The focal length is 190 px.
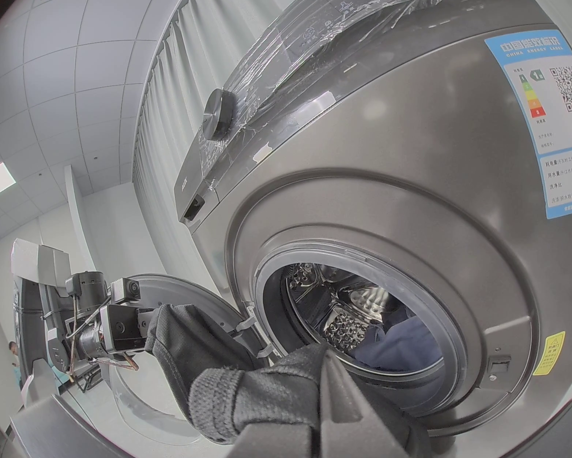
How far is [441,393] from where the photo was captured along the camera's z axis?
0.396ft

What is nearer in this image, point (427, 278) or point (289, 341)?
point (427, 278)

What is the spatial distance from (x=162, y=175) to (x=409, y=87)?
2.380 m

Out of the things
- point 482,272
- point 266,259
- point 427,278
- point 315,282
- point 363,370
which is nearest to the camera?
point 482,272

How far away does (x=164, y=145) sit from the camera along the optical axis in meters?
1.667

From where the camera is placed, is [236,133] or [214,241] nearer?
[236,133]

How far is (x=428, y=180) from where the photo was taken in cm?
9.7

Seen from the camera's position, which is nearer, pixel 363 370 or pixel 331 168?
pixel 331 168

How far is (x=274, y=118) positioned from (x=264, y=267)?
179 millimetres

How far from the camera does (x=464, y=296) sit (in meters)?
0.100

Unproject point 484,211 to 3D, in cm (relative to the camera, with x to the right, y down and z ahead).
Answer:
(11.6, -1.4, 7.6)

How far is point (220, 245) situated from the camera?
0.323 m

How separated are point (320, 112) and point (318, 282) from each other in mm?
543

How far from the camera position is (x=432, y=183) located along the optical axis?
96 mm

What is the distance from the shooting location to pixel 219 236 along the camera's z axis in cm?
31.1

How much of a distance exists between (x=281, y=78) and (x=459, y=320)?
0.799ft

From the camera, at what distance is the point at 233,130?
188mm

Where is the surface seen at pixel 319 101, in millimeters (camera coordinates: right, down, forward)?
(22, -94, 125)

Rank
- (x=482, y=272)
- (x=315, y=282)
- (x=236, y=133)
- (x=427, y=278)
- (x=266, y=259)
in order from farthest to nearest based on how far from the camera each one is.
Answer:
(x=315, y=282), (x=266, y=259), (x=236, y=133), (x=427, y=278), (x=482, y=272)

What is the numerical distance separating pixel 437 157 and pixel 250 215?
0.206 metres

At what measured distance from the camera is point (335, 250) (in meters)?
0.170

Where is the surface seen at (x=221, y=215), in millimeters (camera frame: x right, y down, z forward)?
(-95, -21, 279)

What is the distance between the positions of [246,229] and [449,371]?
295mm
